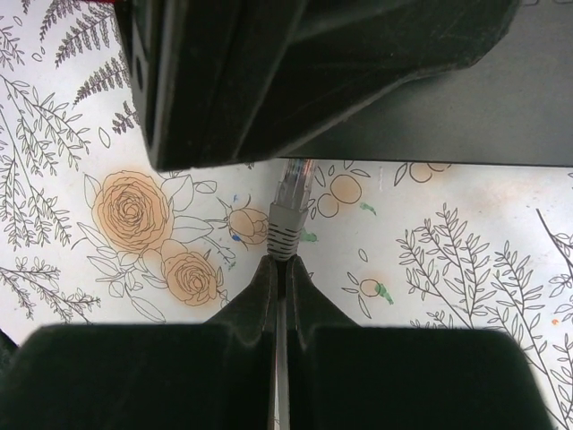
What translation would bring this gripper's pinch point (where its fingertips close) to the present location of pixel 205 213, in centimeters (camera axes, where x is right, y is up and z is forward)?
(-3.5, 2.1, 0.7)

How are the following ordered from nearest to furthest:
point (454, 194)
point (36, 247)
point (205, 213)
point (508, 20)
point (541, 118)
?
point (508, 20) → point (541, 118) → point (454, 194) → point (205, 213) → point (36, 247)

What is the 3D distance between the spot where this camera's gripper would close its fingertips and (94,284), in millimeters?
101

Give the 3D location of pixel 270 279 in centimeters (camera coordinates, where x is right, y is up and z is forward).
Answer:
(-0.5, -1.9, 11.3)

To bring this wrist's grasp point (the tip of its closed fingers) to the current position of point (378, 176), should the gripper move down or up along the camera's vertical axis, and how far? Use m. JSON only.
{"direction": "up", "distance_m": 0.036}

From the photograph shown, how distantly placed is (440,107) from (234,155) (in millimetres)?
81

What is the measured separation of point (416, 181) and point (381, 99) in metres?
0.044

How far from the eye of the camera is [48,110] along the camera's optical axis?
0.527 ft

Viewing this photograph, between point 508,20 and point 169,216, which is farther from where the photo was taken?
point 169,216

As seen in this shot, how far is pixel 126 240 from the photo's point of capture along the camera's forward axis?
6.57 inches

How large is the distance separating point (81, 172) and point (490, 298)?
0.187 m

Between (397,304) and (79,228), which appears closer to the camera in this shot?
(397,304)

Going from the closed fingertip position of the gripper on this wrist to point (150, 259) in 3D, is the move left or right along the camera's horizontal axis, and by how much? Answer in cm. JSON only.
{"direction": "left", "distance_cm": 6.3}

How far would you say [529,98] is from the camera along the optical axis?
0.098 metres

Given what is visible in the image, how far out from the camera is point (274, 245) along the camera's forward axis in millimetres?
136

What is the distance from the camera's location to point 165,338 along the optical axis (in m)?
0.033

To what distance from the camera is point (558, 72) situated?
0.315 ft

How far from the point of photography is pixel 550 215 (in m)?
0.129

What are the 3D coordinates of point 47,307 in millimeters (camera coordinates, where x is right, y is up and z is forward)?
(-128, -47, 186)

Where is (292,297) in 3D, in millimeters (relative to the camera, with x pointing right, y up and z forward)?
(2, -22, 97)

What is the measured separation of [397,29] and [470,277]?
0.111m

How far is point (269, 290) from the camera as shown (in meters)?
0.102

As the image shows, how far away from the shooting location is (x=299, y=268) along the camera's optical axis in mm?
126

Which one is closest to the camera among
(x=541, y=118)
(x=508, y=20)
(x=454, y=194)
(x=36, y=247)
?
(x=508, y=20)

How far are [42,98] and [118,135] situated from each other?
0.041 m

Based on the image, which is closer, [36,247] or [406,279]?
[406,279]

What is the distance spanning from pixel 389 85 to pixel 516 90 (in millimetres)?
52
